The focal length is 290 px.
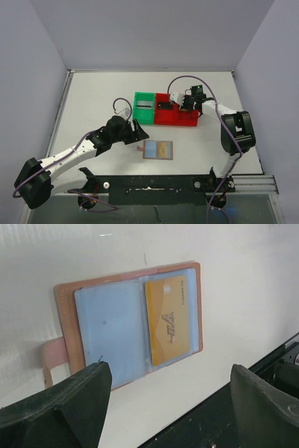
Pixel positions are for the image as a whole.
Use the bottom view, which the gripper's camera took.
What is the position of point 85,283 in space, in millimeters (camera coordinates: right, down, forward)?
(-51, -42, 233)

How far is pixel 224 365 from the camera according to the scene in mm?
384

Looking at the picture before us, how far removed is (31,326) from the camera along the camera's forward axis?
0.704 feet

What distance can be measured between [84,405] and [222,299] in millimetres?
276

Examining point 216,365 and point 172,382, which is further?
point 216,365

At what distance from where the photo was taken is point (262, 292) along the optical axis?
412mm

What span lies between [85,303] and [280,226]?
33.5cm

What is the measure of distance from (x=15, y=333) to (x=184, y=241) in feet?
0.60

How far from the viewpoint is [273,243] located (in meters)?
0.41

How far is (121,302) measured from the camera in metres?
0.25

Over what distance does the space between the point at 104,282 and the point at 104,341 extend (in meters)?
0.05

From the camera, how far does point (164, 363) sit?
11.74 inches

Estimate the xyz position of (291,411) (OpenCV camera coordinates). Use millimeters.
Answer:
(41, 22, 79)

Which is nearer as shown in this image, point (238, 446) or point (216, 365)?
point (216, 365)

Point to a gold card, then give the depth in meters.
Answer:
[169, 319], 0.290 meters

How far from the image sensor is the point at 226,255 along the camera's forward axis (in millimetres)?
340

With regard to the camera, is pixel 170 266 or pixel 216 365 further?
pixel 216 365

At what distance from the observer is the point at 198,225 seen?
0.30 metres
